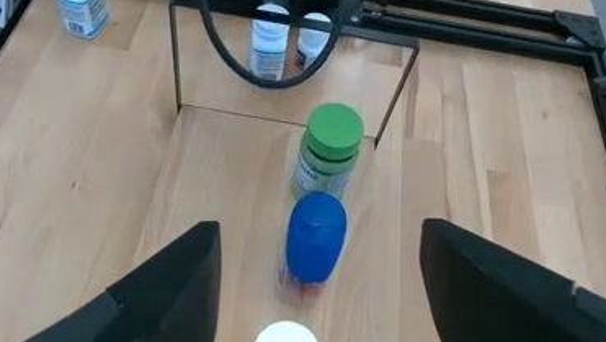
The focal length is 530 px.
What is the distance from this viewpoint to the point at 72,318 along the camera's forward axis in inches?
2.55

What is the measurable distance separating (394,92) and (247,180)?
23.5 centimetres

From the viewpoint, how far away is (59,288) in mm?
460

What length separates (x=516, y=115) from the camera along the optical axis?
2.109 ft

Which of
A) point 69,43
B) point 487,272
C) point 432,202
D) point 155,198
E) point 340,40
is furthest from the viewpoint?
point 340,40

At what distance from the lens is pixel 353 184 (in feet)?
1.672

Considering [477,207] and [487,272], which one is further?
[477,207]

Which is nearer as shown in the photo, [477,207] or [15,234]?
[15,234]

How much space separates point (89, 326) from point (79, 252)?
18.04 inches

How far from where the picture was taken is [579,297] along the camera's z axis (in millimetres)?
74

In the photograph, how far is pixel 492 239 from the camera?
0.548 metres

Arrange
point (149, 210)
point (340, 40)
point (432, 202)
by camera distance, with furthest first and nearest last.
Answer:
point (340, 40) > point (432, 202) > point (149, 210)

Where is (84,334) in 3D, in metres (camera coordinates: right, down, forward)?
(-0.025, 0.019, 0.060)

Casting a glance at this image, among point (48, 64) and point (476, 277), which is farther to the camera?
point (48, 64)

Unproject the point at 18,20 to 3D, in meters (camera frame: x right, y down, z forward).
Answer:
(-0.350, -0.185, 0.624)

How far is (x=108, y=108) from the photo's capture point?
0.569m

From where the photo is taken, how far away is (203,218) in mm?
468

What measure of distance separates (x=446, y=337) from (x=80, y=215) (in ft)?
1.537

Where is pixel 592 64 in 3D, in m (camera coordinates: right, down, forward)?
(0.368, -0.136, 0.688)

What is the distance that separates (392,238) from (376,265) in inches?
1.43

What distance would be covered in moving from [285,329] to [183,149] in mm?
219

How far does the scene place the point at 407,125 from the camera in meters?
0.614

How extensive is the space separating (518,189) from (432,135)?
0.108m
